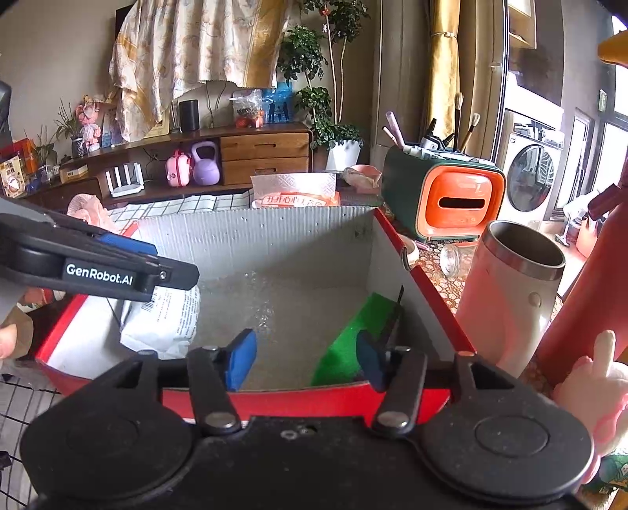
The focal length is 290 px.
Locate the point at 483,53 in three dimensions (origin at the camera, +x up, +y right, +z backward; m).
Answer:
(1.072, 0.882, -0.975)

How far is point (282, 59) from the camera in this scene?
1362 millimetres

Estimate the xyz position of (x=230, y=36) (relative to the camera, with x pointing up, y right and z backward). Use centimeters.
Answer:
(133.1, -44.6, -126.1)

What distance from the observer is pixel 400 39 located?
1.150m

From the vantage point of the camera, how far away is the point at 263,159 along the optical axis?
1538 mm

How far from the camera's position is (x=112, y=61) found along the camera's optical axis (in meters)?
1.134

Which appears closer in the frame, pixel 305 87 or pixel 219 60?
pixel 219 60

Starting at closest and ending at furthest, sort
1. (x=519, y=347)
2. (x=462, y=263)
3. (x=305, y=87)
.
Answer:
(x=519, y=347) < (x=462, y=263) < (x=305, y=87)

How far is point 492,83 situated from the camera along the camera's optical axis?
1.035 metres

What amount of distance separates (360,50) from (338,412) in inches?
72.58

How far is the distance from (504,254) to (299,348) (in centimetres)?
19.9

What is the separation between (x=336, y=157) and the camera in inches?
62.03

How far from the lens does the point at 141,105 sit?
1.402 metres

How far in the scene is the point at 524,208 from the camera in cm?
151.3

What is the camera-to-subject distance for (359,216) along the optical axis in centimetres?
30.5

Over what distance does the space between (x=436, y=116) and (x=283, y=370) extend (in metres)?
1.455

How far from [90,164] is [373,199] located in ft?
6.178

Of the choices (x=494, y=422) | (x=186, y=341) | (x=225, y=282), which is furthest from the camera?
(x=225, y=282)

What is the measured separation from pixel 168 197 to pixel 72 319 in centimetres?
162.6

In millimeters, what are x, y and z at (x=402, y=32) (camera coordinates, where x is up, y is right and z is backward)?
(1243, 503, -1121)

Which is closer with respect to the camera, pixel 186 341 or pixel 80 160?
pixel 186 341

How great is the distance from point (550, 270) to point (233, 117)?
183.6 centimetres

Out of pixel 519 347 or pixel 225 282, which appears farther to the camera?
pixel 225 282
